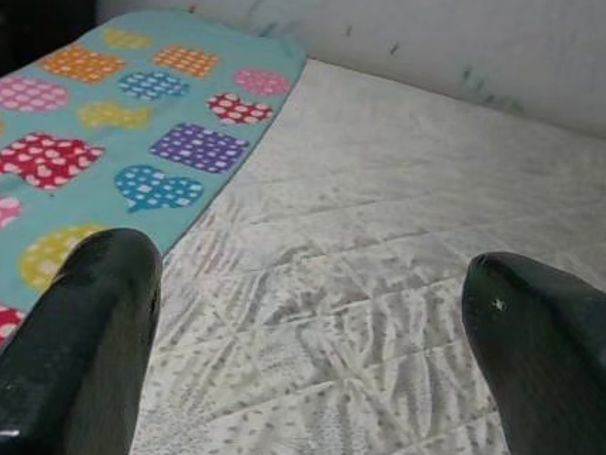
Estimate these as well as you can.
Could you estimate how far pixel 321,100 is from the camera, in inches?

47.1 in.

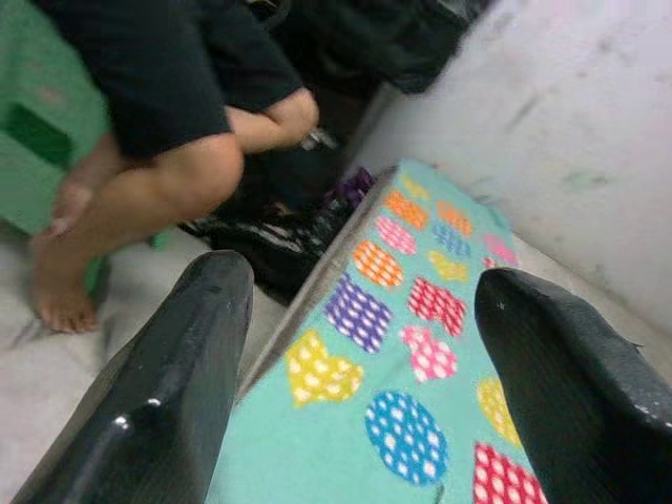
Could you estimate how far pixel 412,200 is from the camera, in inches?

47.0 in.

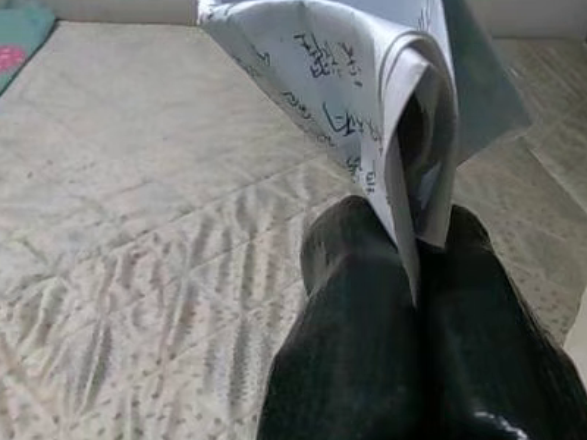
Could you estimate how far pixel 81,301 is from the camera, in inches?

25.3 in.

